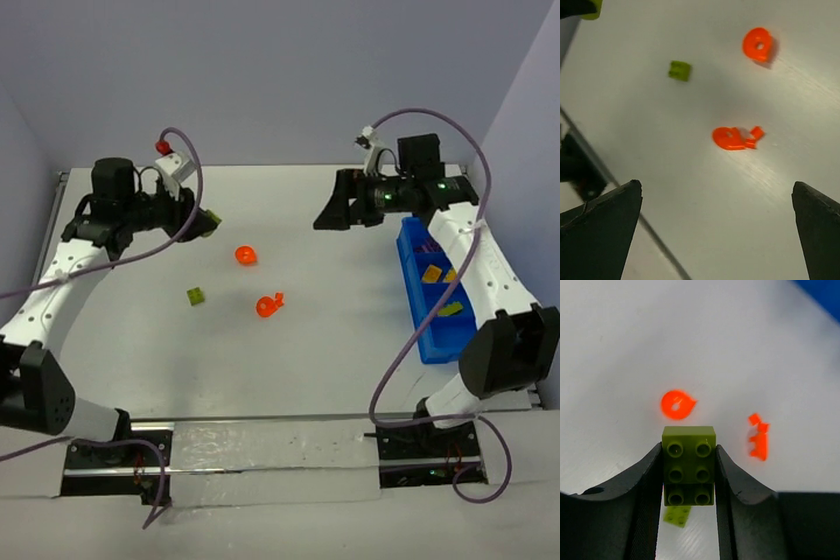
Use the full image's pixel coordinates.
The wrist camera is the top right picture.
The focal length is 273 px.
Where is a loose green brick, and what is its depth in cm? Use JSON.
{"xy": [680, 70], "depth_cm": 48.3}
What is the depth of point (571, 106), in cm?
68.4
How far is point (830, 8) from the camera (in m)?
0.372
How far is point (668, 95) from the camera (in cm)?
51.8
